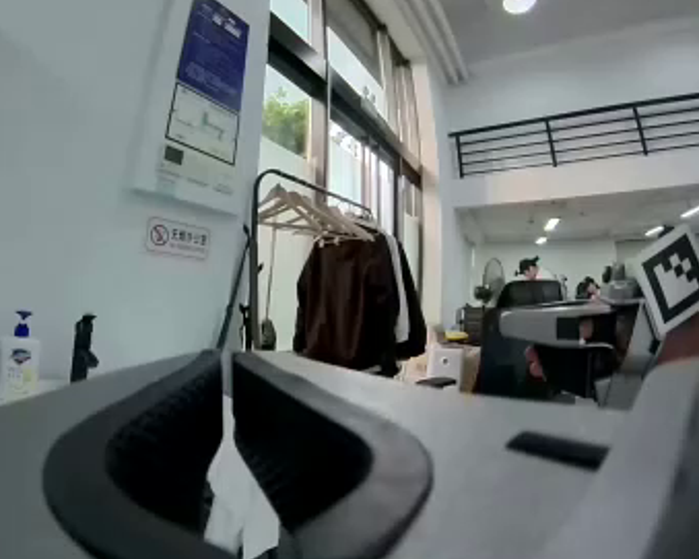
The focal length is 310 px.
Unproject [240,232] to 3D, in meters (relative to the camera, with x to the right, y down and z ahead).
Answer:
(-0.401, -0.171, 1.110)

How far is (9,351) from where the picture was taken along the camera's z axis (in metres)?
0.389

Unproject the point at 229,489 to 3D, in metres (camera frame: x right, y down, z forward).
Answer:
(-0.198, 0.429, 0.558)

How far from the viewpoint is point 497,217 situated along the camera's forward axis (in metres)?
5.664

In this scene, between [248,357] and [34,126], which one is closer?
[248,357]

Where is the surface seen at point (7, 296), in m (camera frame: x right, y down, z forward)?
(-0.755, 0.095, 0.440)

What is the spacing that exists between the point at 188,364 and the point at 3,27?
0.979m

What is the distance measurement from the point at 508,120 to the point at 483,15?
2.039 meters

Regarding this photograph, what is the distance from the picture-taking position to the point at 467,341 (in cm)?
403.8

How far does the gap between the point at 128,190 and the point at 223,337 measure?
607 mm

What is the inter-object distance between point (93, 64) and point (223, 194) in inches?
23.98

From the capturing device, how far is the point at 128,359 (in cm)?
76.6

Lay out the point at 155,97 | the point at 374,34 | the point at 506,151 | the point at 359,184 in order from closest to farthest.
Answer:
the point at 155,97 → the point at 359,184 → the point at 374,34 → the point at 506,151

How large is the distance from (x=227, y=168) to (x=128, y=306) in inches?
23.19

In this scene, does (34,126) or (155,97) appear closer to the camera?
(34,126)

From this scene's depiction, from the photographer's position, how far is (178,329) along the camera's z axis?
92.0 centimetres

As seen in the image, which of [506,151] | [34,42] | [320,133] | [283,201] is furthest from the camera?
[506,151]

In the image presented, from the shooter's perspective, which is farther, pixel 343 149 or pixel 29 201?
pixel 343 149

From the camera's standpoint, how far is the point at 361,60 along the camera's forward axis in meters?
3.393

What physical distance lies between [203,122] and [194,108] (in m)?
0.059

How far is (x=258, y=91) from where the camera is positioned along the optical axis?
111.6cm

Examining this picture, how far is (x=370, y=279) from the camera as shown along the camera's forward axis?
5.150 ft

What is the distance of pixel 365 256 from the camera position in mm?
1622
